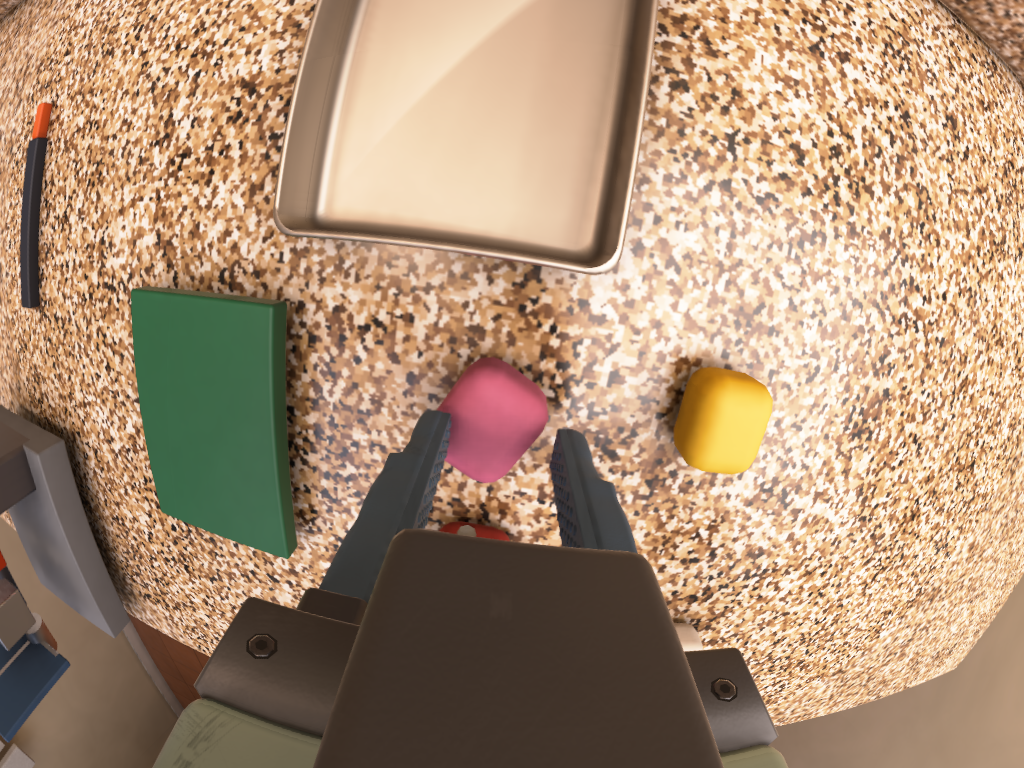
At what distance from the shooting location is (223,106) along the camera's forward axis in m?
0.16

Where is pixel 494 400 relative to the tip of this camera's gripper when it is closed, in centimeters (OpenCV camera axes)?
(-0.3, -1.5, -0.5)

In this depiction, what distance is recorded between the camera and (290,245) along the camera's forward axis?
0.18m

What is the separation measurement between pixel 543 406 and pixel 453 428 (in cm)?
3.6

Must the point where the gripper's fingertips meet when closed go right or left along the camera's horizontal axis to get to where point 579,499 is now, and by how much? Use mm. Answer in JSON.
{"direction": "right", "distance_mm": 23}

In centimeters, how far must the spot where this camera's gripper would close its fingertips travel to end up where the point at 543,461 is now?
4.6

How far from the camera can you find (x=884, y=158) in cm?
14.9

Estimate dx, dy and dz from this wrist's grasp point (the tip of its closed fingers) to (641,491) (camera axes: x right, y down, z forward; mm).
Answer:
(69, 32, 42)

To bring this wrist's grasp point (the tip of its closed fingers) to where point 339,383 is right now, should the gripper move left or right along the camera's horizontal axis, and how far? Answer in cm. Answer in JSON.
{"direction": "left", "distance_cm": 7.8}

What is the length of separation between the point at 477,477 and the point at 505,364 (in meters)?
0.05

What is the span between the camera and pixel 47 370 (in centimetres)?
20.8

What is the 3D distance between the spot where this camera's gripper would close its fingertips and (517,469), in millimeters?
46

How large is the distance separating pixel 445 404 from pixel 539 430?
0.125 feet

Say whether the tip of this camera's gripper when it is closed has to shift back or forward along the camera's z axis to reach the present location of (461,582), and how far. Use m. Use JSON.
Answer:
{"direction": "back", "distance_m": 0.127}

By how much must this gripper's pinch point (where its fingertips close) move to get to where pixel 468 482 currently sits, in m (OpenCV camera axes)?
(-0.017, 0.027, 0.045)

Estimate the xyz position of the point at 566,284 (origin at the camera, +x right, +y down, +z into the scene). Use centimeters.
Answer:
(2.3, -4.2, 18.1)

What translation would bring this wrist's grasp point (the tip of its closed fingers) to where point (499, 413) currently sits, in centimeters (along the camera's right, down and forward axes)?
(-0.1, -1.1, -0.4)

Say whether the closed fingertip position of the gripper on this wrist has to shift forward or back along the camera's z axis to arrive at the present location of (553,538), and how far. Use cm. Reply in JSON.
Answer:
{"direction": "forward", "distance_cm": 5.3}

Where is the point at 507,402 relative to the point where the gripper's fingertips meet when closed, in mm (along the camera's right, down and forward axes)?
(2, -15, -4)

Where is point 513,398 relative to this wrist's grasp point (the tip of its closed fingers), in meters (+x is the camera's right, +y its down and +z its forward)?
(0.005, -0.016, -0.003)
